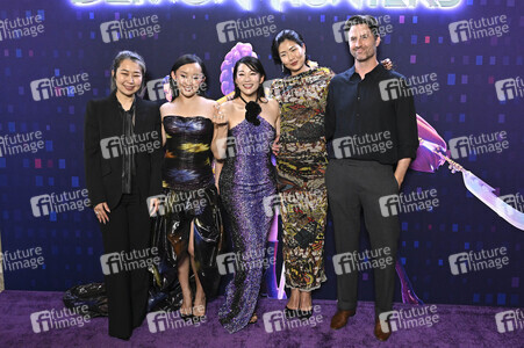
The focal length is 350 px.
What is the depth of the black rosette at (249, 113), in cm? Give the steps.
Edge pixels: (238, 97), (258, 125)
Real span ≈ 19.5 cm
Apparent span = sqrt((258 - 238)^2 + (125 - 97)^2) = 34 px
Depth = focal length * real span / apparent span = 350 * 19.5 / 34 = 200.7 cm
